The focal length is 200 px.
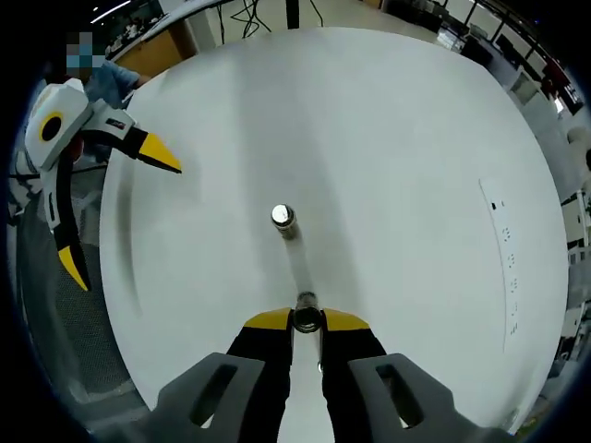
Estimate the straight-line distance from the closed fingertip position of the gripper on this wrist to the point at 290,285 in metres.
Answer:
0.040

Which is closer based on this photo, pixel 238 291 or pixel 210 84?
pixel 238 291

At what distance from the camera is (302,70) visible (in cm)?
22.1

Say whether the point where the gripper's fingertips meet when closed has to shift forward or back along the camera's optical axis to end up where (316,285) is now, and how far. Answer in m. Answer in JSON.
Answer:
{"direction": "forward", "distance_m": 0.036}

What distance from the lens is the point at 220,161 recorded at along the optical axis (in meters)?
0.187

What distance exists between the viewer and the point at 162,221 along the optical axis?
0.174 meters

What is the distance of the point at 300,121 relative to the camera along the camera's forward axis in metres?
0.197

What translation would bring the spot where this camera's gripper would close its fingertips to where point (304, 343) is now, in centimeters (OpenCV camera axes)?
(-0.3, 4.2, 2.5)

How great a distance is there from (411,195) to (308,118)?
5.50 inches

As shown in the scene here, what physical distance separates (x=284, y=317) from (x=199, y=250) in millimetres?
117

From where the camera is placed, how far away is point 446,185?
0.182 meters

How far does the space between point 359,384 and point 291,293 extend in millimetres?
121

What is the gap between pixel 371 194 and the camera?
7.03 inches

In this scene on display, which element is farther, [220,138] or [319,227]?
[220,138]

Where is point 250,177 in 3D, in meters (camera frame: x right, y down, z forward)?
(-0.051, -0.047, 0.183)

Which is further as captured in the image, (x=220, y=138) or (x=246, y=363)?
(x=220, y=138)

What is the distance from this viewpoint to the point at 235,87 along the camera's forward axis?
0.215 metres

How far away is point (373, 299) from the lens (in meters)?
0.158

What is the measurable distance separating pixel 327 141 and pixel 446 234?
163 millimetres

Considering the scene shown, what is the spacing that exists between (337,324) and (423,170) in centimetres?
19.0

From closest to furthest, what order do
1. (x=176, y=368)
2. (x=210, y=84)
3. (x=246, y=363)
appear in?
(x=246, y=363)
(x=176, y=368)
(x=210, y=84)

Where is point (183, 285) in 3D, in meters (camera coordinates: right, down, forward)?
(-0.118, 0.059, 0.160)

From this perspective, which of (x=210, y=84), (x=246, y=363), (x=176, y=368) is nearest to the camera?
(x=246, y=363)

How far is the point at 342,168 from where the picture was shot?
0.184 metres

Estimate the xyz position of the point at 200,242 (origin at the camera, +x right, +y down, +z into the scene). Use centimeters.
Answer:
(-9.8, 1.6, 16.9)

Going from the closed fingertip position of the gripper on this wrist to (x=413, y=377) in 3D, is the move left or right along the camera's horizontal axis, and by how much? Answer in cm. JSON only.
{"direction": "right", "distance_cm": 3.2}

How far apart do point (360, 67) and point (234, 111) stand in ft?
0.685
